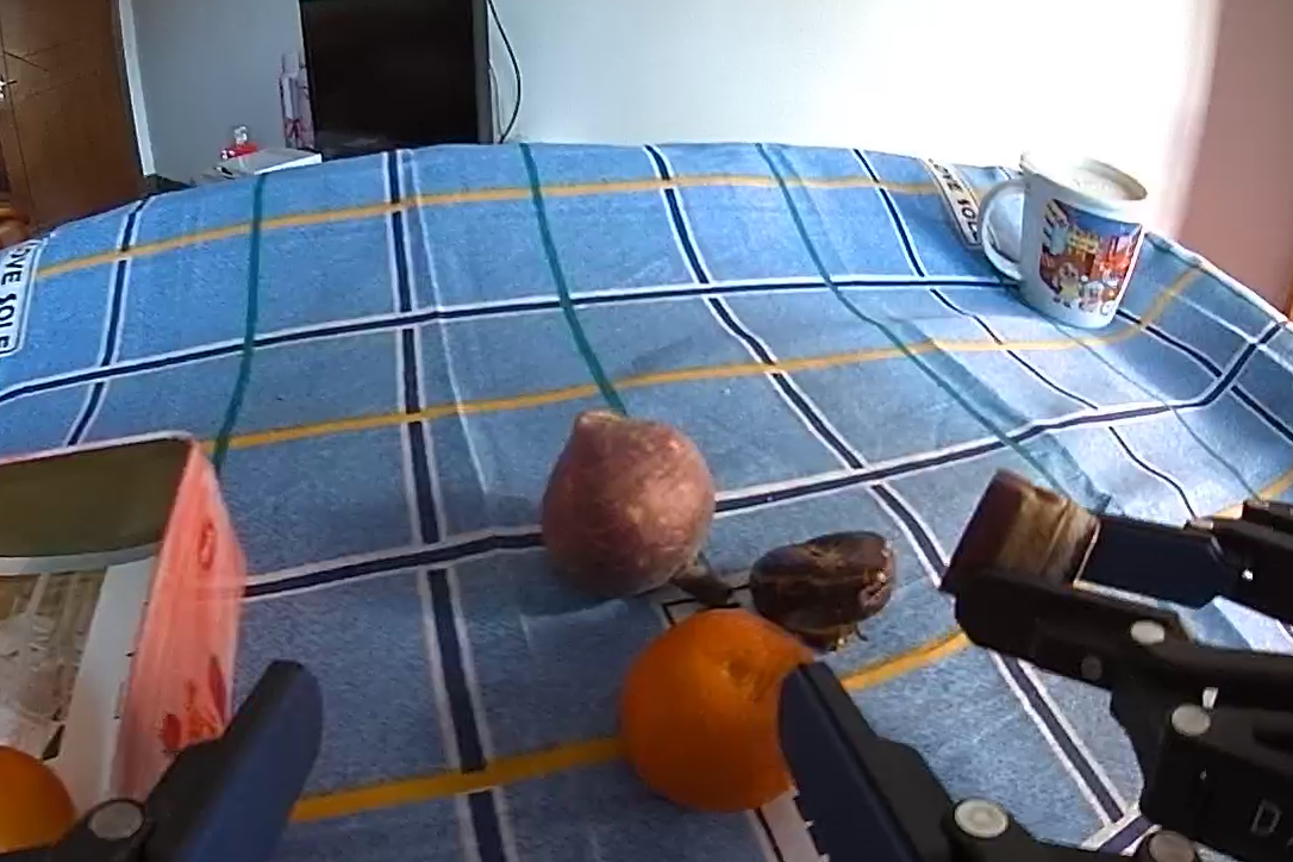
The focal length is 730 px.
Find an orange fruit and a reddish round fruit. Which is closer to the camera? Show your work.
Orange fruit: pixel (8, 799), depth ≈ 11.4 cm
Reddish round fruit: pixel (628, 501), depth ≈ 17.9 cm
Depths: 11.4 < 17.9
Answer: orange fruit
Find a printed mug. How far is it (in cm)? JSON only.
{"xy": [1074, 245], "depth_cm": 34.0}
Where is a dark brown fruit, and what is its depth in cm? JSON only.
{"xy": [824, 579], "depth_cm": 17.3}
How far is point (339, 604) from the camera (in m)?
0.20
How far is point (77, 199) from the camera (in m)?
3.30
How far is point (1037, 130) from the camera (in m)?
0.88
